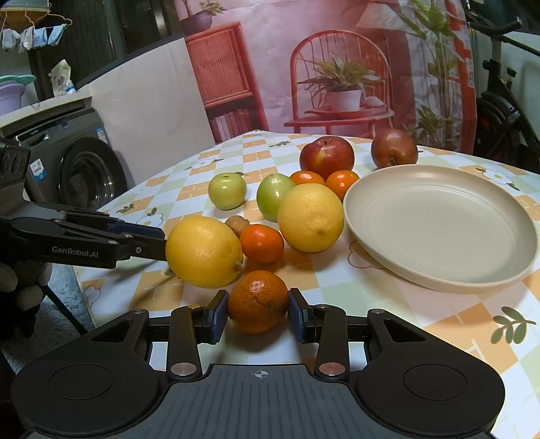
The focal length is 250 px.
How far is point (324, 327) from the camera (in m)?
0.08
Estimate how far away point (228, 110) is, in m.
0.84
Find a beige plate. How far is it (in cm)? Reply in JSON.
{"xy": [445, 229], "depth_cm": 18.4}
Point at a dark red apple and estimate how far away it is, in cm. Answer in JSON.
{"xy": [392, 147], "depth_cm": 26.7}
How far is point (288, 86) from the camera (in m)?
0.79
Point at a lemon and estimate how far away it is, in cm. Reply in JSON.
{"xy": [203, 250], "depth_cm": 17.3}
